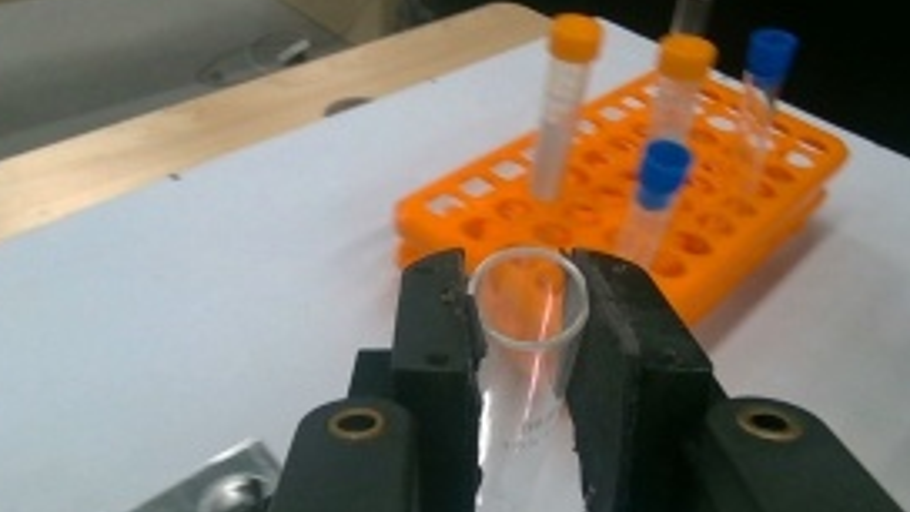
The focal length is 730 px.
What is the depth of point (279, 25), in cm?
206.6
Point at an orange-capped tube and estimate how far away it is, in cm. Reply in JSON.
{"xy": [577, 38], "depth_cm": 28.0}
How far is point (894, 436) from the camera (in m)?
0.32
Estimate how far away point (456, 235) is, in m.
0.31
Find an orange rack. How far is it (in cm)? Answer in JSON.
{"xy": [476, 212], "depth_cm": 32.5}
